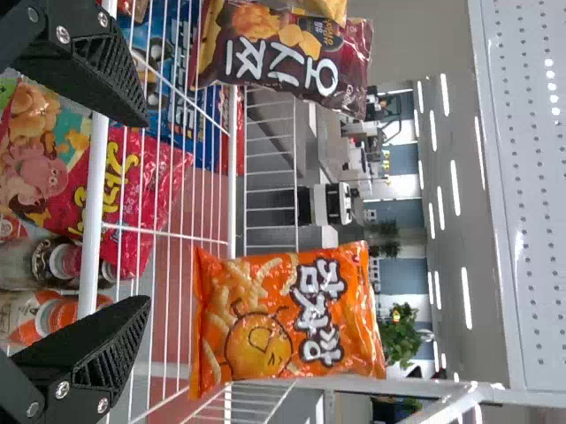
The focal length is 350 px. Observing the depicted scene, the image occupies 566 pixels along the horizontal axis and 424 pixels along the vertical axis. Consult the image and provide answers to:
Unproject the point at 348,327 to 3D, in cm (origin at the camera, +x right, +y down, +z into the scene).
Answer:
(7.1, 13.6, 40.2)

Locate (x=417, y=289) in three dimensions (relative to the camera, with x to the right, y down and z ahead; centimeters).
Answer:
(250.9, 152.7, 666.1)

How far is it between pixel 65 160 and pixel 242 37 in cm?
26.6

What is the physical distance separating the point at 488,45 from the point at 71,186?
1.817 feet

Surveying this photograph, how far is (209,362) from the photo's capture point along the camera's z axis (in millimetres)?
375

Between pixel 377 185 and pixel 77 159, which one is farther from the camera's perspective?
pixel 377 185

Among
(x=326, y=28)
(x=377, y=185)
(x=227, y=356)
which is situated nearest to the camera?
(x=227, y=356)

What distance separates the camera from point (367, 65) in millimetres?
497

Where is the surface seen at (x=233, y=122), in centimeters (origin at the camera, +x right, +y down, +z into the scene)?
(-8.1, -13.3, 52.6)

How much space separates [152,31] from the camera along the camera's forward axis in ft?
1.650

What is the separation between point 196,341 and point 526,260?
0.380 metres

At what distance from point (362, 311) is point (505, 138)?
0.269 meters

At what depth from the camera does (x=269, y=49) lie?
43.9 cm

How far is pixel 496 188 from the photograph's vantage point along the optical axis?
1.334 feet

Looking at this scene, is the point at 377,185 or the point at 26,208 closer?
the point at 26,208

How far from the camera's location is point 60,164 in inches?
16.58

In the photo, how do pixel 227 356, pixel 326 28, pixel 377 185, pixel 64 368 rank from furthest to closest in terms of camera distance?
1. pixel 377 185
2. pixel 326 28
3. pixel 227 356
4. pixel 64 368

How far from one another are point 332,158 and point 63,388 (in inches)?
249.29

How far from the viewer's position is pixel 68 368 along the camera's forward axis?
0.303 ft

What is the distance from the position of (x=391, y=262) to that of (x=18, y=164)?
7.062m

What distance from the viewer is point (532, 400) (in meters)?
0.373

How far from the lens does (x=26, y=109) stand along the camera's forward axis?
1.368 feet
